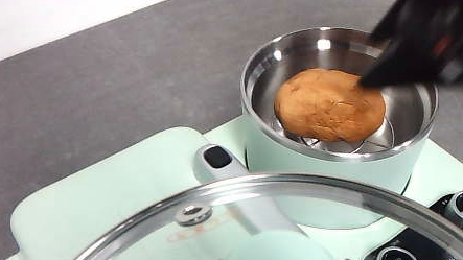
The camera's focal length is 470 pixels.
Which fits the blank to make this false, farther from or closer to: 'the orange-brown potato at x=329, y=107 is ___ the camera than the small steamer at x=334, y=188'?
closer to

If x were measured rightward from the left edge, which of the small steamer at x=334, y=188 and the image centre would have the higher x, the centre or the object?
the object

